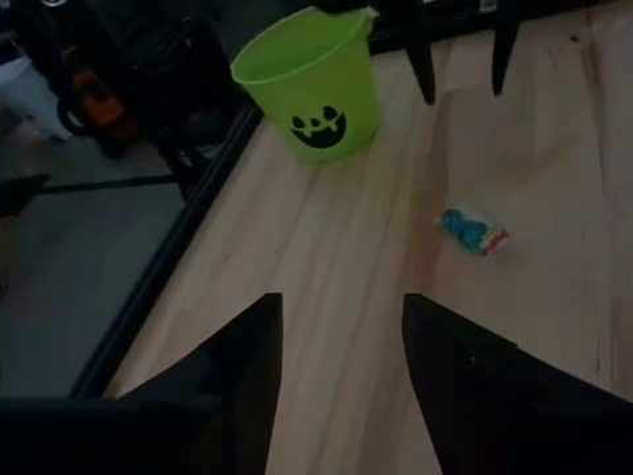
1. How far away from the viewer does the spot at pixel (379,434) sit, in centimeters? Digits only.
27.2
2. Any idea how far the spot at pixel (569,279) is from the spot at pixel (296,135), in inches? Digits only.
11.3
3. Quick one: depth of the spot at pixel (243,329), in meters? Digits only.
0.082
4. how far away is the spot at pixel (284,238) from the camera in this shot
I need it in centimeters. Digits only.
42.5
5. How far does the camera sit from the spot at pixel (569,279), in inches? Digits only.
11.4
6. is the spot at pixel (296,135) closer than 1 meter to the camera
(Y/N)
Y
